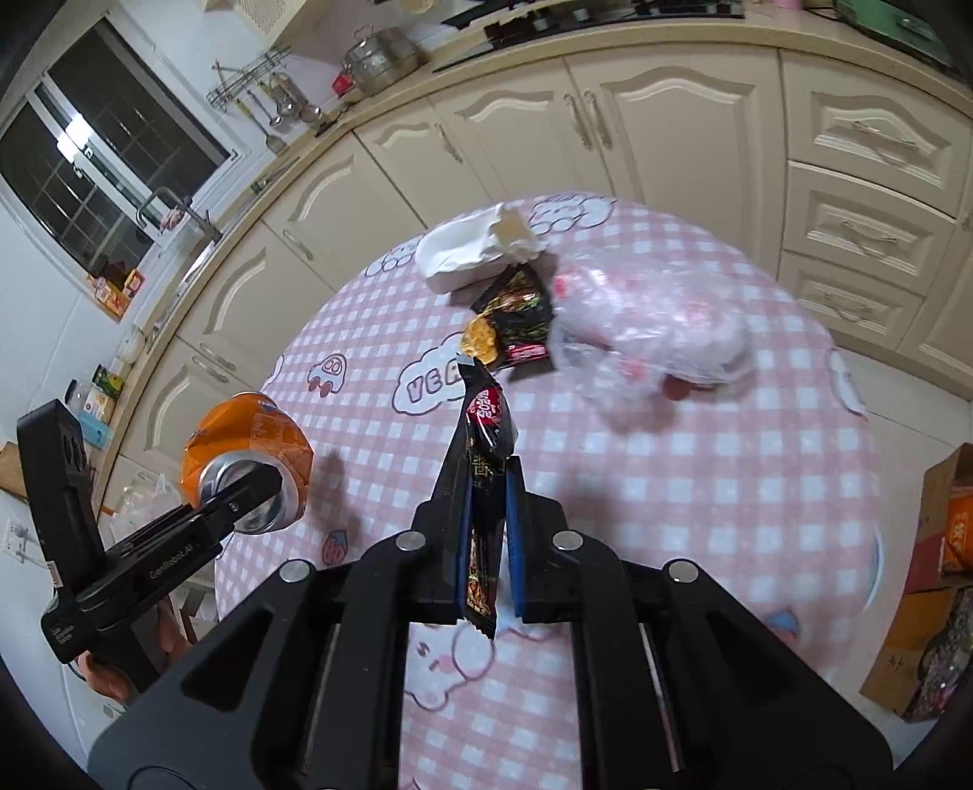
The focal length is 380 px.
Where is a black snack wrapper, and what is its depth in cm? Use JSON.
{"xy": [484, 480], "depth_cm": 11.4}
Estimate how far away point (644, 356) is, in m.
0.170
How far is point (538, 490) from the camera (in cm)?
19.6
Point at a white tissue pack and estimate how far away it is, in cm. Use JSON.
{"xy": [475, 247], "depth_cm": 24.9}
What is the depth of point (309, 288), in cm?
109.2
